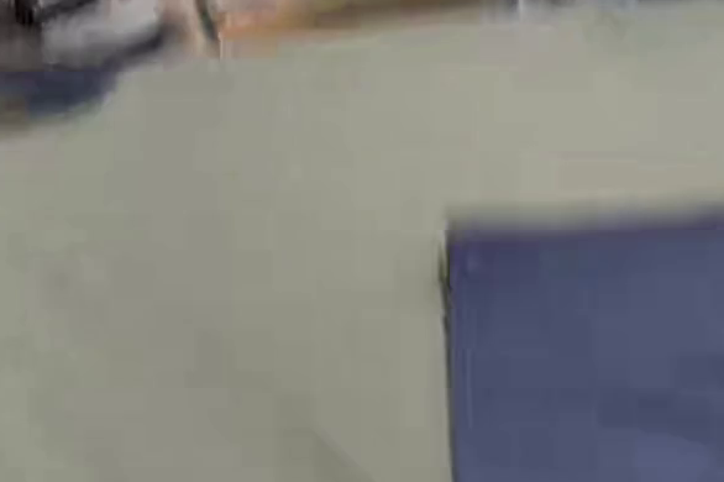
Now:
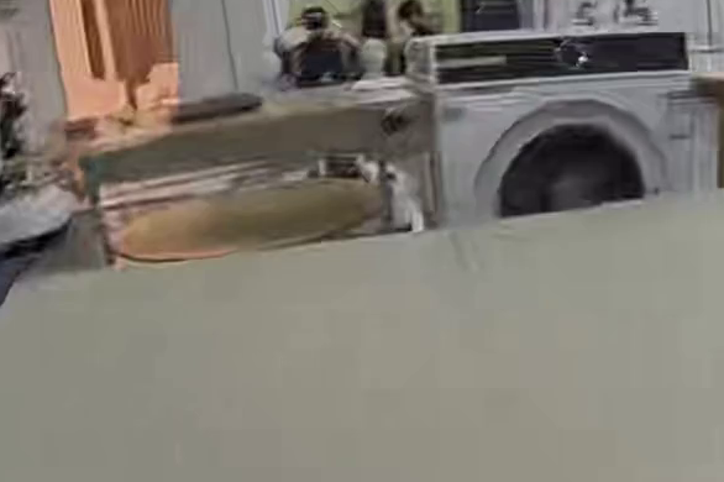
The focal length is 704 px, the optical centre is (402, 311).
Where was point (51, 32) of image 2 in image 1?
out of view
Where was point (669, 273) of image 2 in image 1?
out of view
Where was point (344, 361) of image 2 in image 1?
[510, 115]
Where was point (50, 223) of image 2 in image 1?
[143, 28]
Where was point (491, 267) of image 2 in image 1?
[645, 37]
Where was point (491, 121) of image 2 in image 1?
out of view
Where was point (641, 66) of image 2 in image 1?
out of view
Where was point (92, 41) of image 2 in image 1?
out of view
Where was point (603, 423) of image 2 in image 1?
out of view
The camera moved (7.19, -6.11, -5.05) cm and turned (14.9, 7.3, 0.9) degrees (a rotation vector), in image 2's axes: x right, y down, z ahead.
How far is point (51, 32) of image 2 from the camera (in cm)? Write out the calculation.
Match in image 1: out of view, so can't triangulate
Estimated depth: about 548.6 cm
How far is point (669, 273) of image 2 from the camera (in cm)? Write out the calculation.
Match in image 1: out of view, so can't triangulate
Estimated depth: about 81.9 cm
